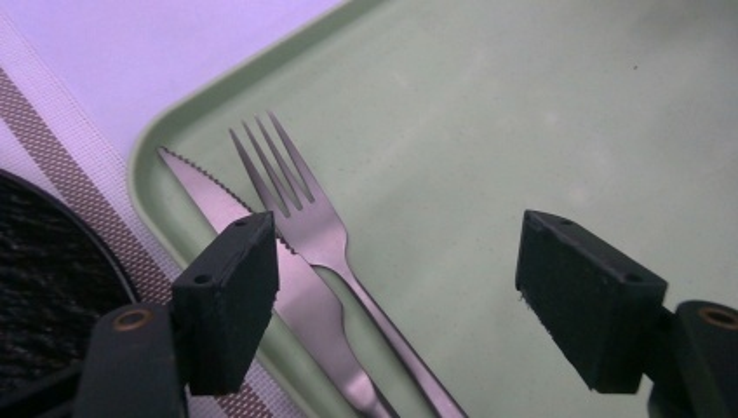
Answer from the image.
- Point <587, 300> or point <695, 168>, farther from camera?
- Looking at point <587, 300> and point <695, 168>, the one further back is point <695, 168>.
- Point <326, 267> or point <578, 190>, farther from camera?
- Looking at point <326, 267> and point <578, 190>, the one further back is point <578, 190>.
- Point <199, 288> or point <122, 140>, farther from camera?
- Looking at point <199, 288> and point <122, 140>, the one further back is point <122, 140>.
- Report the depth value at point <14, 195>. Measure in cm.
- The camera is separated from point <14, 195> by 12.5 centimetres.
